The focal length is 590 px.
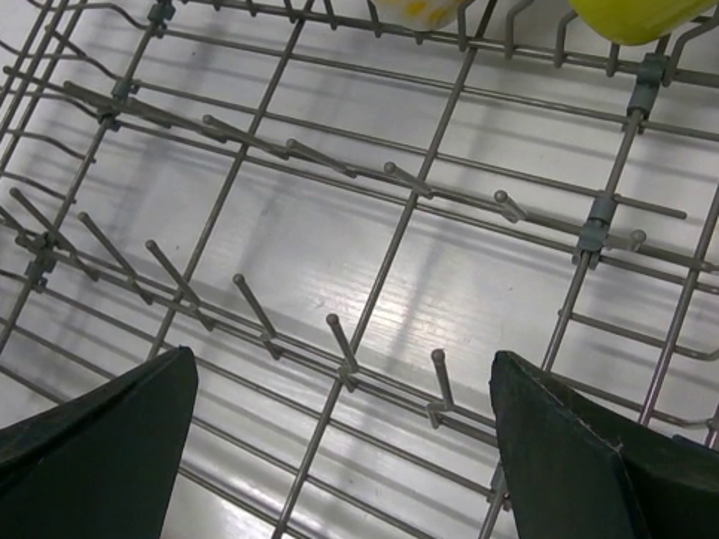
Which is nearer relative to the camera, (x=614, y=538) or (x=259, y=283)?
(x=614, y=538)

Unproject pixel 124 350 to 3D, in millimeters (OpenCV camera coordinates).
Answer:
(-146, 51, 360)

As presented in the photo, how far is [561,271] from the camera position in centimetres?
29.2

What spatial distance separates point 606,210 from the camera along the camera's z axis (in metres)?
0.271

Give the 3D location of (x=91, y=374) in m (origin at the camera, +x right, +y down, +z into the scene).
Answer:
(-0.169, 0.066, 0.364)

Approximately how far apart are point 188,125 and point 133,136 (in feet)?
0.209

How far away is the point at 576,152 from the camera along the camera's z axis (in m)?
0.304

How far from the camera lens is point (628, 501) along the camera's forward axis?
0.071 m

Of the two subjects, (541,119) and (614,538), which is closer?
(614,538)

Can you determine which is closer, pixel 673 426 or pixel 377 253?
pixel 673 426

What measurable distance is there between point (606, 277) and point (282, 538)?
21.1cm

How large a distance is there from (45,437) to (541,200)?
0.877 ft

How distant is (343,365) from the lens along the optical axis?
294 millimetres

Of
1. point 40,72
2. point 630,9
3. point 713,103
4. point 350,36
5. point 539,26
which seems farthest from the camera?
point 40,72

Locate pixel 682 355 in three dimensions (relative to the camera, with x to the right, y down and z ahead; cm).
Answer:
(14.7, 3.9, 26.2)

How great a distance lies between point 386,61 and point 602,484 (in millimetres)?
322

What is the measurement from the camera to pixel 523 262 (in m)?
0.299

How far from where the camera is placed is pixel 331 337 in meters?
0.320

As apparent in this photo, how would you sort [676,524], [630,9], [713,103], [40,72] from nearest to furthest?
1. [676,524]
2. [630,9]
3. [713,103]
4. [40,72]

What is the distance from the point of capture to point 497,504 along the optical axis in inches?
9.99

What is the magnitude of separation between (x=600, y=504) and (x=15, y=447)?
0.083 meters

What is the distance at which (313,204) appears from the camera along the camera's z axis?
1.135 feet

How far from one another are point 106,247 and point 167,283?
44 mm
